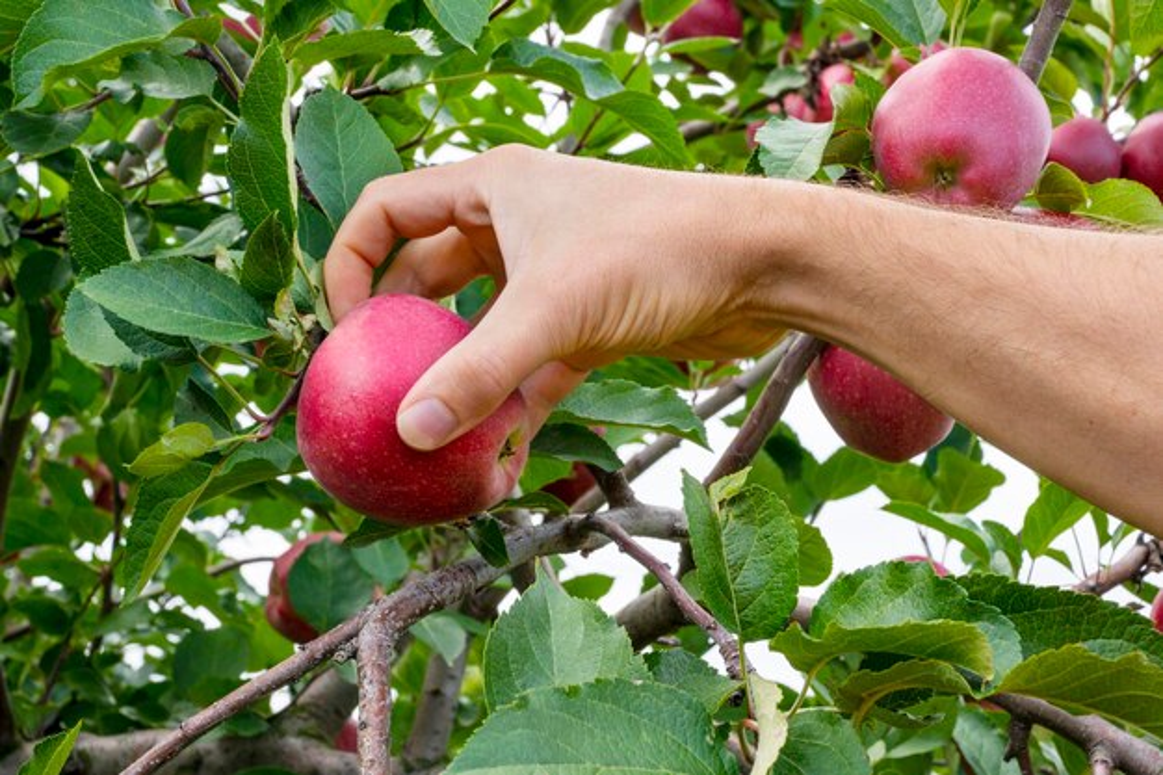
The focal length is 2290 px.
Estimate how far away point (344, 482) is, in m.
0.748
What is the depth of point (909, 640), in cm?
62.9
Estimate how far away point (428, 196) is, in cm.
77.2
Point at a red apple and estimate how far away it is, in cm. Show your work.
Position in the image: (372, 407)
Edge pixels: (335, 329), (467, 515)
Apparent size = sqrt((467 - 335)^2 + (515 - 329)^2) = 228 px
Actual size: about 7.4 cm
Depth = focal length * actual size / apparent size = 2290 * 7.4 / 228 = 74.3 cm
